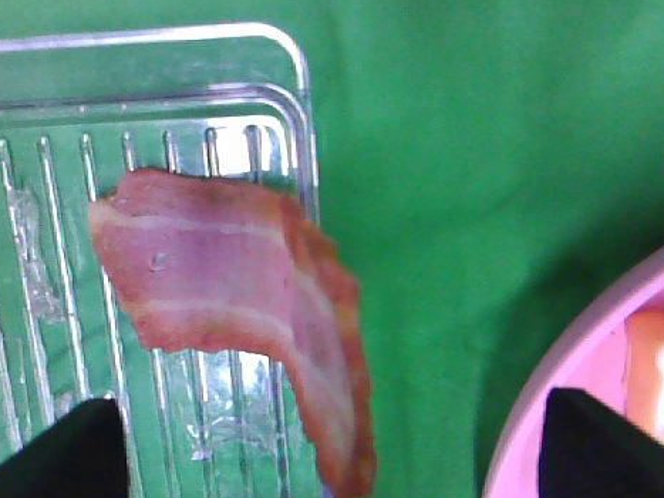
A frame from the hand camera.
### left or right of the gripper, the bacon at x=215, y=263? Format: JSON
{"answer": "left"}

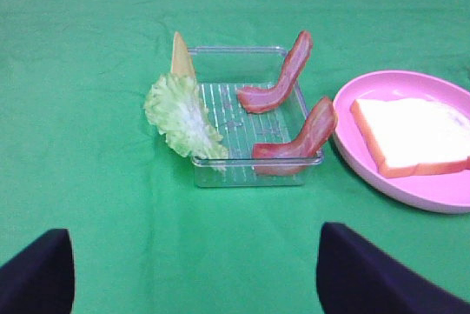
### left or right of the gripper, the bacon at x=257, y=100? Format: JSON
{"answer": "right"}

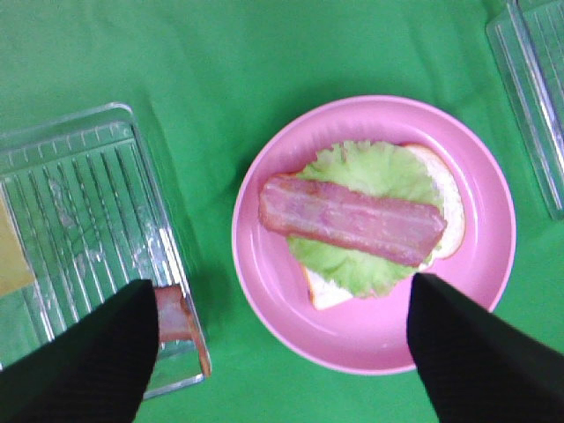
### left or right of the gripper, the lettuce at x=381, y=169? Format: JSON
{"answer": "right"}

